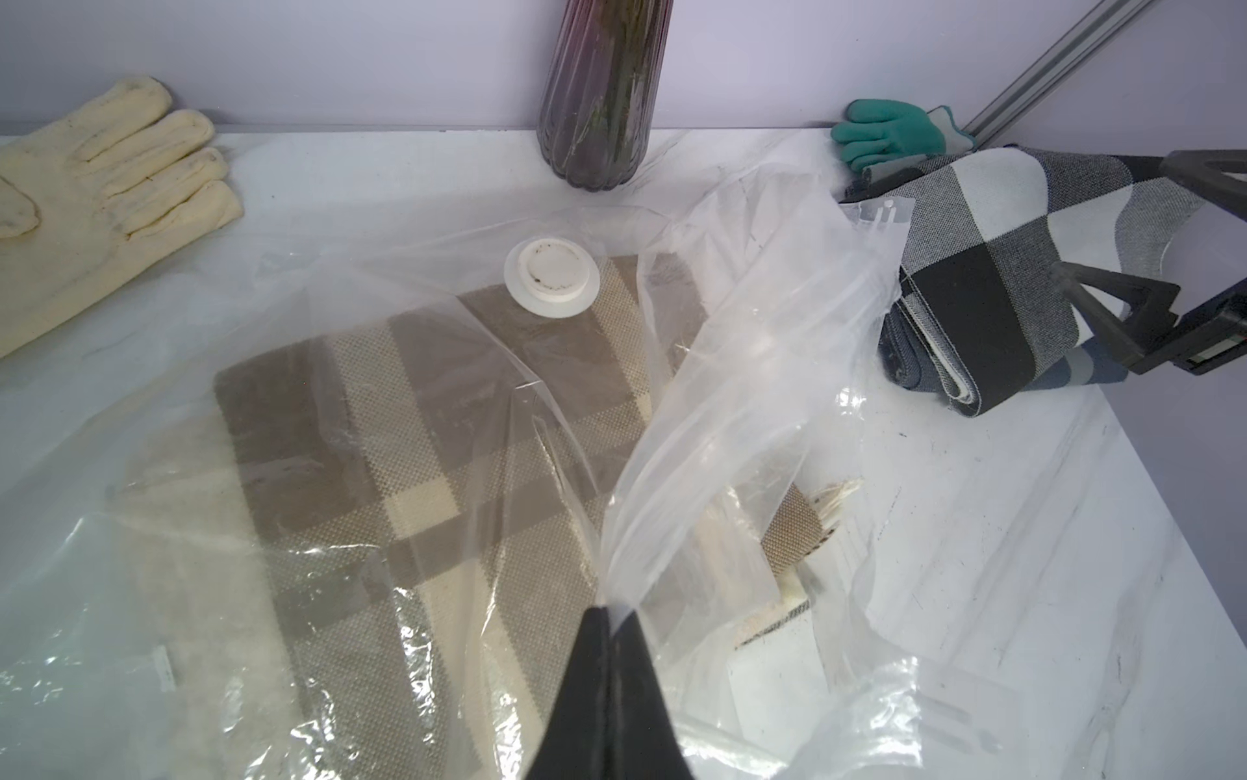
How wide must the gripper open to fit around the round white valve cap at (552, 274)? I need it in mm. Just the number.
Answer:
62
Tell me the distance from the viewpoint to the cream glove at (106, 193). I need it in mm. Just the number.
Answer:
301
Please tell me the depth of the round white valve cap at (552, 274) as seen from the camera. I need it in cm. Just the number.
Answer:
28.5
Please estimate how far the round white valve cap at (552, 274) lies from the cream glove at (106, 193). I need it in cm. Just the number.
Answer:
31.8
